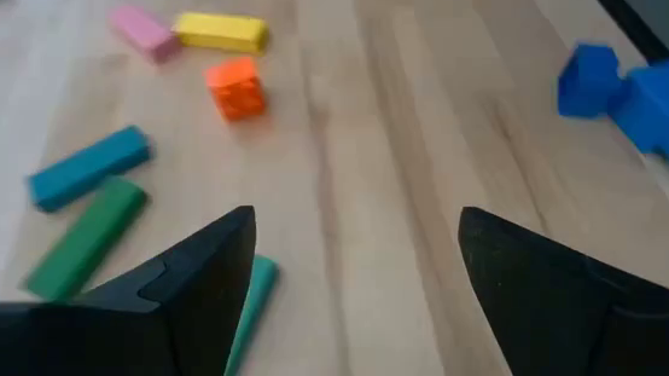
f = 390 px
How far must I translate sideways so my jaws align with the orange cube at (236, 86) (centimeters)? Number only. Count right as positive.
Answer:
-6.4
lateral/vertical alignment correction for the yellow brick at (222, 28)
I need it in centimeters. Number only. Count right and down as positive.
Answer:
(-8.7, -5.0)
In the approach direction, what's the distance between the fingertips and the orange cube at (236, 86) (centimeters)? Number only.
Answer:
15.2
